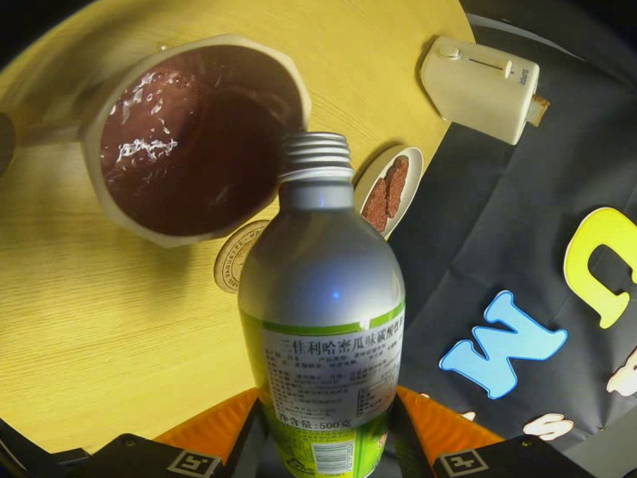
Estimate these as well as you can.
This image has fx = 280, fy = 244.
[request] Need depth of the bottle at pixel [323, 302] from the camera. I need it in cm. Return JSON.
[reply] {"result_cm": 7.8}
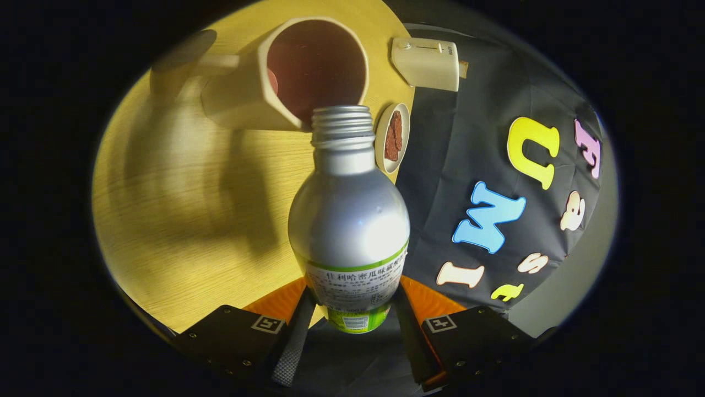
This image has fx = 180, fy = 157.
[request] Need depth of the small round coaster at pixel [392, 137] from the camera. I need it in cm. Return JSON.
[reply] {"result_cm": 44.7}
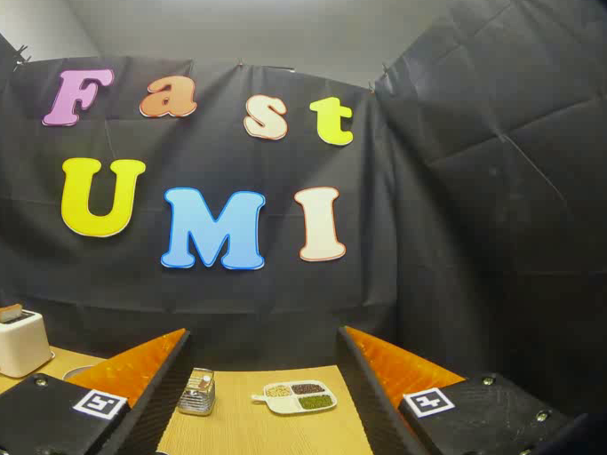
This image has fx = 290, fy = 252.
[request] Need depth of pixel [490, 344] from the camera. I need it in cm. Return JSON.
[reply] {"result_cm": 54.1}
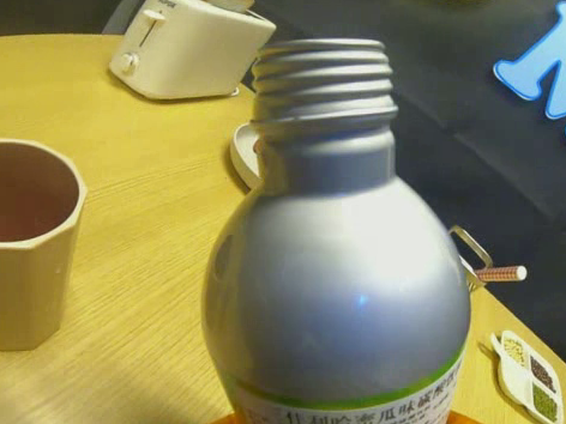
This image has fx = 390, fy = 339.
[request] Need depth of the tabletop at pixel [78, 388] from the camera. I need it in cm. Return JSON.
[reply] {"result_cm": 19.2}
